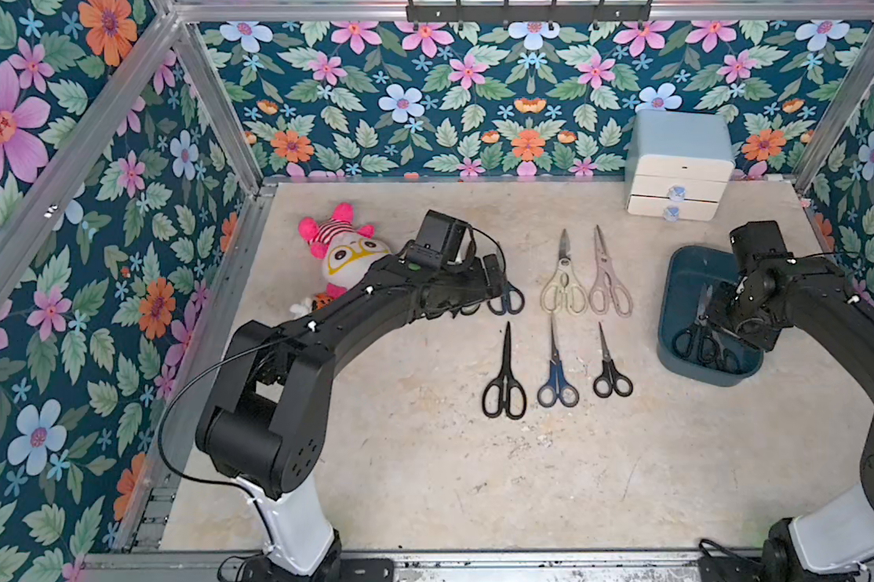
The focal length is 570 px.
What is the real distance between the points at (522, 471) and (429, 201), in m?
0.571
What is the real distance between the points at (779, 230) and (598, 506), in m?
0.459
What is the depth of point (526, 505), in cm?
82.6
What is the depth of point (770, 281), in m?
0.668
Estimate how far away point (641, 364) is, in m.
0.961
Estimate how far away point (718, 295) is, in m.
0.839
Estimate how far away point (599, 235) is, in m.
1.131
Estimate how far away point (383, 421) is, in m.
0.908
